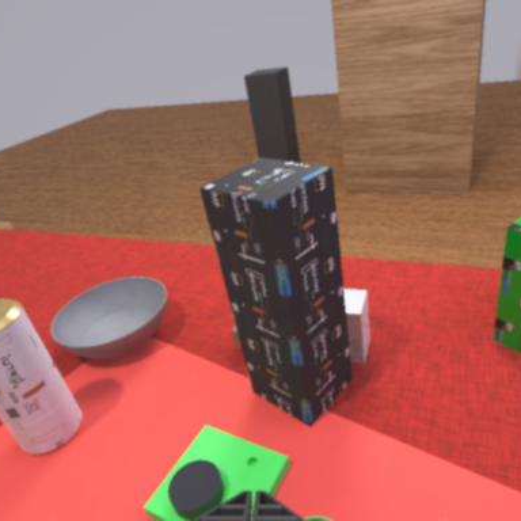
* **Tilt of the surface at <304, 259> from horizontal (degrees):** 90 degrees
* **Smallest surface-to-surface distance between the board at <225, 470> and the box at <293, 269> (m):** 0.036 m
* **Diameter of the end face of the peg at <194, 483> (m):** 0.038 m
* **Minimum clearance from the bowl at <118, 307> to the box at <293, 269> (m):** 0.130 m
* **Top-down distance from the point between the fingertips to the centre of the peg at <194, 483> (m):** 0.125 m
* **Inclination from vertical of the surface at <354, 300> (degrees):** 89 degrees
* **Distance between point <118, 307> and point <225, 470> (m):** 0.284 m
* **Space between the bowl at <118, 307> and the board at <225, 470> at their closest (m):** 0.132 m
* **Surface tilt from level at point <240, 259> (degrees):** 90 degrees
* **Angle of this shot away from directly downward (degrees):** 60 degrees
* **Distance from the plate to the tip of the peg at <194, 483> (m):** 0.013 m
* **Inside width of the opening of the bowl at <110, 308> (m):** 0.123 m
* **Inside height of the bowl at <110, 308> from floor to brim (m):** 0.034 m
